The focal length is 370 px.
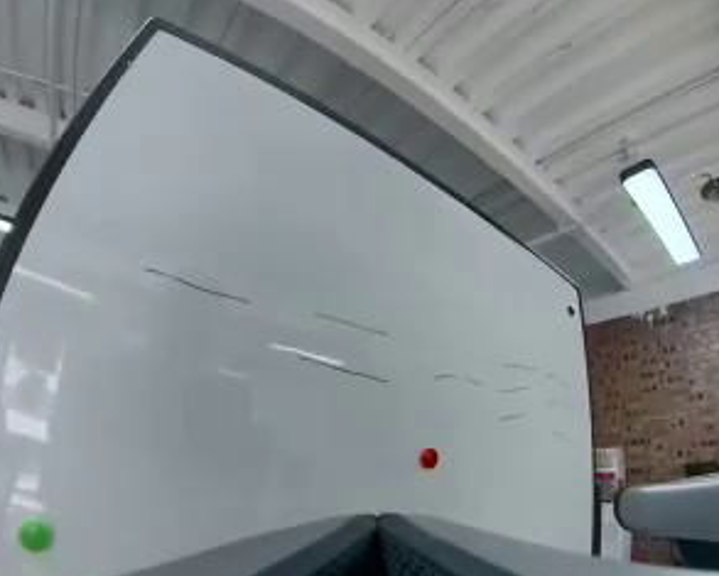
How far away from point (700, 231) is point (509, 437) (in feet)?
11.87

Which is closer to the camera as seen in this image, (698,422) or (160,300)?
(160,300)

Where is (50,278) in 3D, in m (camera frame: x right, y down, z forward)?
(-0.329, -0.017, 0.334)

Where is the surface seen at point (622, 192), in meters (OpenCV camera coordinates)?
(2.077, -0.809, 2.550)

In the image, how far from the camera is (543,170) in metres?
2.53

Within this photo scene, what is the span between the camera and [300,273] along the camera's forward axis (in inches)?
20.69

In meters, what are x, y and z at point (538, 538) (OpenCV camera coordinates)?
(0.406, 0.565, 0.674)

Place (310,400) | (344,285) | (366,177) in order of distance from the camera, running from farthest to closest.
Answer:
(366,177), (344,285), (310,400)

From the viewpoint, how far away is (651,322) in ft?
10.52

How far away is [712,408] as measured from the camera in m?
2.47

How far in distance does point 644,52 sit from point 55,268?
101.16 inches

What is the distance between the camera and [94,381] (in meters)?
0.33

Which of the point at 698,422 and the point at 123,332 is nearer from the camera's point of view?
the point at 123,332

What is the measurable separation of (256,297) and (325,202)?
210 millimetres

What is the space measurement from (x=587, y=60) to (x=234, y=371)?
233.9 centimetres

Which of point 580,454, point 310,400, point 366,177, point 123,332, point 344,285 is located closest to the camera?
point 123,332

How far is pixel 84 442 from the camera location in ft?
1.00

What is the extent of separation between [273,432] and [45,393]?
0.26 metres

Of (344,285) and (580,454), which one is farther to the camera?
(580,454)

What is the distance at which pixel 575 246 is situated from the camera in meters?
3.17

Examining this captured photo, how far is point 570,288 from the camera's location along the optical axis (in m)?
1.14

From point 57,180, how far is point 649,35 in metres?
2.48

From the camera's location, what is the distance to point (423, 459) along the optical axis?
548mm
